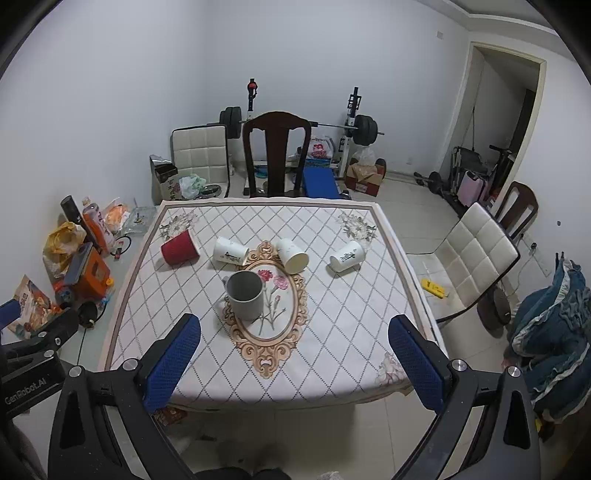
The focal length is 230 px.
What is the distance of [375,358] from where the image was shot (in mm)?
483

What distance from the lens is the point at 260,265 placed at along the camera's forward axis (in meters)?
0.657

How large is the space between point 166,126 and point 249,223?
110.0cm

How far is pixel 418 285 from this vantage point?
2.107 feet

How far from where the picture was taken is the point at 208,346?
0.476m

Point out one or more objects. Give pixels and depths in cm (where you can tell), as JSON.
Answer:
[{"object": "patterned tablecloth", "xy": [332, 314], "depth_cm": 56.4}, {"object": "white padded chair", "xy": [477, 259], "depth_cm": 87.1}, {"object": "red paper cup", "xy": [180, 247], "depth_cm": 59.3}, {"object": "grey mug", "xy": [245, 295]}]

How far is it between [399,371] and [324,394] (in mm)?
191

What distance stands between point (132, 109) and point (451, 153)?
3494 millimetres

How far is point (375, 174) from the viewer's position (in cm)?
216.6

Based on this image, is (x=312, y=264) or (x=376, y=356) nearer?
(x=376, y=356)

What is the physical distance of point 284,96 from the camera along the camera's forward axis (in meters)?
1.956

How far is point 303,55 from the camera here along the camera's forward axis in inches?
64.39

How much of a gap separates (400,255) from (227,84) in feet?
7.368

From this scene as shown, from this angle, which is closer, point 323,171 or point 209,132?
point 209,132

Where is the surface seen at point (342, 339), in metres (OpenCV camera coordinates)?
(0.119, 0.215, 0.517)

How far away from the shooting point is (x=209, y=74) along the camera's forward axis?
166.0 centimetres

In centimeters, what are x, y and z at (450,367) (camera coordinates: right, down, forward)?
(6.3, 4.8, 6.7)

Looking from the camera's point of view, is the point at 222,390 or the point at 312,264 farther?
the point at 312,264
